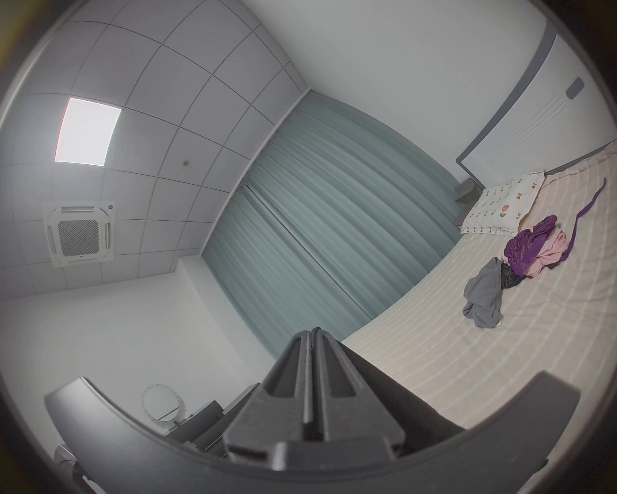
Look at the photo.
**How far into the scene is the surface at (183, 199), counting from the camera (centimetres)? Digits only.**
183.8

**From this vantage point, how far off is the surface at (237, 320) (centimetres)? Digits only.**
242.0

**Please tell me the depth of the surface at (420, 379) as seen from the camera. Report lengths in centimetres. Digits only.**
45.0

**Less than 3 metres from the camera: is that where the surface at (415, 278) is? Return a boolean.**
True

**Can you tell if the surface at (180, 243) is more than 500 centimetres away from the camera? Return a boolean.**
False

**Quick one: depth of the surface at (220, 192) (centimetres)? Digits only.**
223.7

